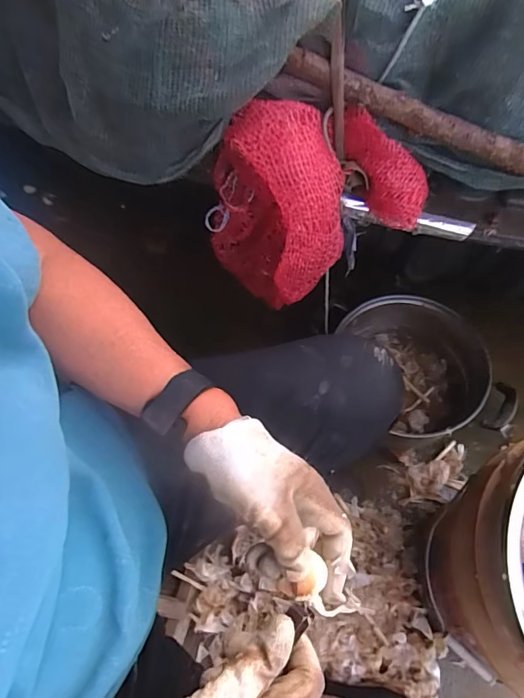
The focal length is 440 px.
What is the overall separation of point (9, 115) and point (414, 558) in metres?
0.83

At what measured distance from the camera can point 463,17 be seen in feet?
1.30

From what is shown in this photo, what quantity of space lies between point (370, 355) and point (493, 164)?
22.6cm

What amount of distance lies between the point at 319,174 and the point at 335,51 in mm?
107

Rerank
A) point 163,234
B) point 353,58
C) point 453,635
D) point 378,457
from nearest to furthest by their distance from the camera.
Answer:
point 353,58
point 453,635
point 378,457
point 163,234

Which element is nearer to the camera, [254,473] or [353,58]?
[254,473]

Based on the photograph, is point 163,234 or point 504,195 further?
point 163,234

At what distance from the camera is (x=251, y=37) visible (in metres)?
0.39

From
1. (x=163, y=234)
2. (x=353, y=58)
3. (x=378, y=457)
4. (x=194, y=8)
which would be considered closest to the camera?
(x=194, y=8)

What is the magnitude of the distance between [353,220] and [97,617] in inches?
17.55

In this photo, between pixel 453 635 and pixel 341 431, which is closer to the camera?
pixel 341 431

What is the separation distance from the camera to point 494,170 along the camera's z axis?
0.43 metres

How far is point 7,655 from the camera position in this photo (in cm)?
22.2

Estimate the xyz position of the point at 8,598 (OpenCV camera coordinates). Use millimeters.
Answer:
(-127, 127, 225)

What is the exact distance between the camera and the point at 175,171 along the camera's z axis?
472mm

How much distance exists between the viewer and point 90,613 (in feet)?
0.97

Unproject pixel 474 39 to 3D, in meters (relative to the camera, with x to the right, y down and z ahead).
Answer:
(0.188, -0.269, 0.384)

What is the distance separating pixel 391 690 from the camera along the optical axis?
1.976 ft

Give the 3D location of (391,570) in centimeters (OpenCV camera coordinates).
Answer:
(21.6, 36.9, 68.1)

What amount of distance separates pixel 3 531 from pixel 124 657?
14.1cm

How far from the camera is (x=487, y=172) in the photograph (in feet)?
1.43

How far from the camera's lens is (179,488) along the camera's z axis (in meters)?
0.41

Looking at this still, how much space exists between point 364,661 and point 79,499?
1.843 feet
